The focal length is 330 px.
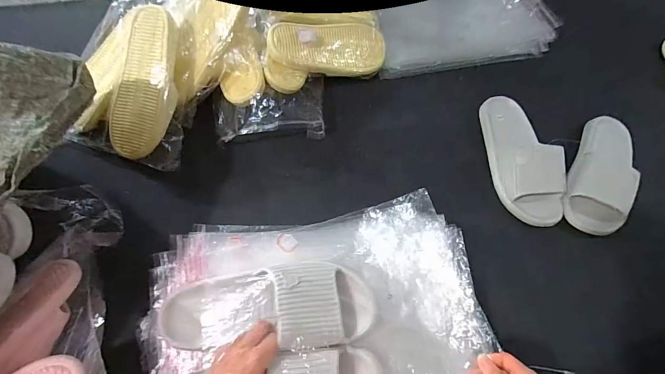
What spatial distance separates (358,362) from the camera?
437mm

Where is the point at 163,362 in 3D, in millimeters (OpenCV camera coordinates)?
(-221, 229, 437)

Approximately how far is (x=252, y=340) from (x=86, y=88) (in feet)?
1.22

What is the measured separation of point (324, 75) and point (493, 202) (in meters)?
0.40

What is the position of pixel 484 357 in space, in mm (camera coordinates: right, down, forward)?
(193, 216, 423)

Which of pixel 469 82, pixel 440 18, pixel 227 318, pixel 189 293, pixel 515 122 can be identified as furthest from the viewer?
pixel 440 18

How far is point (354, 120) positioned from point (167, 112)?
0.34 m

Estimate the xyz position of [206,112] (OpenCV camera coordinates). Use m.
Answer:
(-0.226, -0.132, 0.597)

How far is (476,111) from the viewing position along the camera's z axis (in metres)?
0.70

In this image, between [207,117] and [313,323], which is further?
[207,117]

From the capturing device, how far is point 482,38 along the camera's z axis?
77.7cm

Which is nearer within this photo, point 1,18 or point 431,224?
point 431,224

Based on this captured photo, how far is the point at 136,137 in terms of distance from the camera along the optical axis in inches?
22.01

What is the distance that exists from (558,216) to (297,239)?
463 millimetres

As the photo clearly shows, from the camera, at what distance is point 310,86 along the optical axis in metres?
0.63

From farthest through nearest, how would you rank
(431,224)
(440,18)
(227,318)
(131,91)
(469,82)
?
1. (440,18)
2. (469,82)
3. (131,91)
4. (431,224)
5. (227,318)

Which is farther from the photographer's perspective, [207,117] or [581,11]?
[581,11]

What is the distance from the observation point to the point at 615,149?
637mm

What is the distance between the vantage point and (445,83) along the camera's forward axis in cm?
73.2

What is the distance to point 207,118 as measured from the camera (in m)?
0.60

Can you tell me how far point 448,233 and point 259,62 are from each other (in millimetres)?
440

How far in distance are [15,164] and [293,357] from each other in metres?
0.36

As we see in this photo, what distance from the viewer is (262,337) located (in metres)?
0.39
